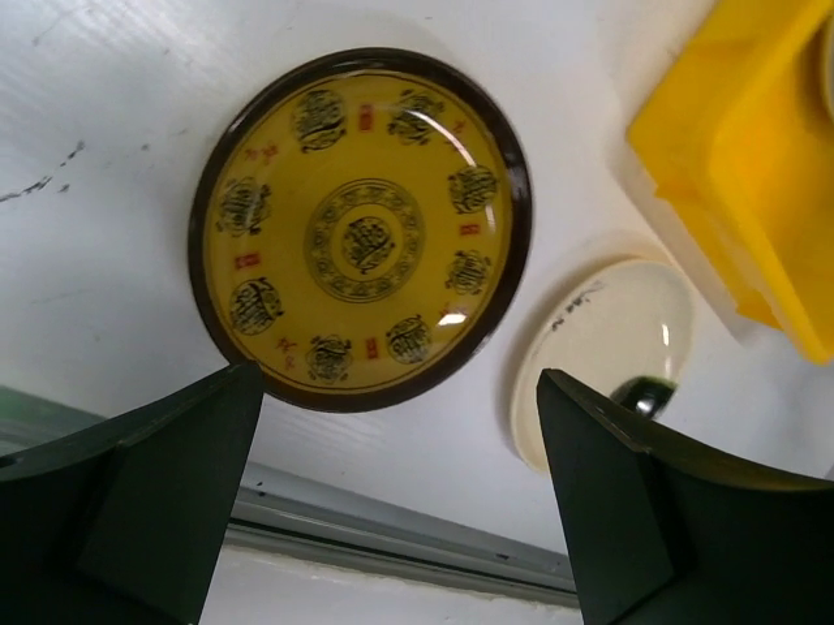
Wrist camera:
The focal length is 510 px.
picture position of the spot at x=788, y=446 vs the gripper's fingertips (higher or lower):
Lower.
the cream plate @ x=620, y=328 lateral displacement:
Right by 14 cm.
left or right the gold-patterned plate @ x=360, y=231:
Left.
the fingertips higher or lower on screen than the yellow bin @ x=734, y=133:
Lower.
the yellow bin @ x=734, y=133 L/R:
Right.
